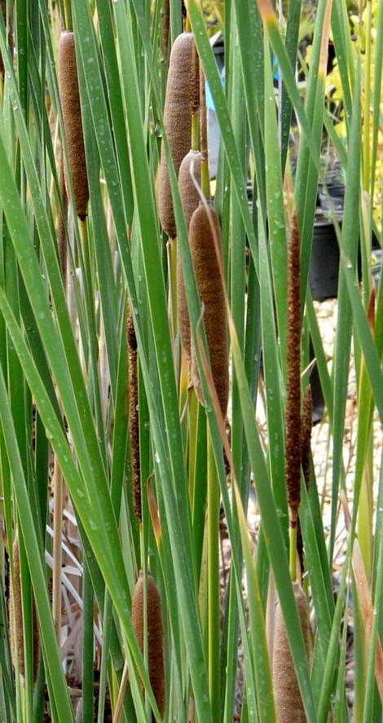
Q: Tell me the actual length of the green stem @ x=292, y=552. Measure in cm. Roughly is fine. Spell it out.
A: three centimetres
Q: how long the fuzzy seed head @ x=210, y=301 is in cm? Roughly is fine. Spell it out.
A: thirteen centimetres
